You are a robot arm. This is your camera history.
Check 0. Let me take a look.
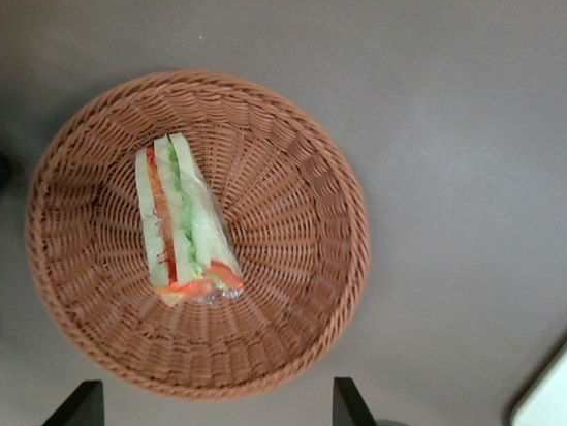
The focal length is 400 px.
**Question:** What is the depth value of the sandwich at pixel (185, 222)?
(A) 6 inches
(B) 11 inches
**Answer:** B

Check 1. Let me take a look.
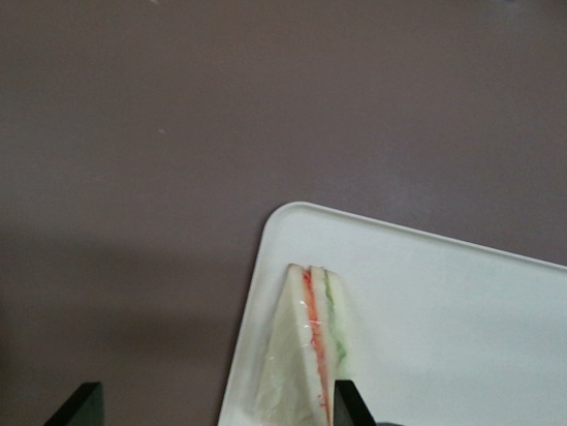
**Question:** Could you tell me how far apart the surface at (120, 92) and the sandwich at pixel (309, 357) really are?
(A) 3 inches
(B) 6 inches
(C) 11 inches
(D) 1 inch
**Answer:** C

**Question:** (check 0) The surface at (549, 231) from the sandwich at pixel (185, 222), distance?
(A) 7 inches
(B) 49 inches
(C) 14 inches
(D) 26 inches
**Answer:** C

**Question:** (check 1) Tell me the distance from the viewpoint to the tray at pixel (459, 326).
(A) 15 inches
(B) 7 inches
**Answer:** A

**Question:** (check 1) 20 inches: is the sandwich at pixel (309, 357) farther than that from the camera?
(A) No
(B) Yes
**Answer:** A

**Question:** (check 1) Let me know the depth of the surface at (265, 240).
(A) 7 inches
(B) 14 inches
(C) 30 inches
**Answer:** B

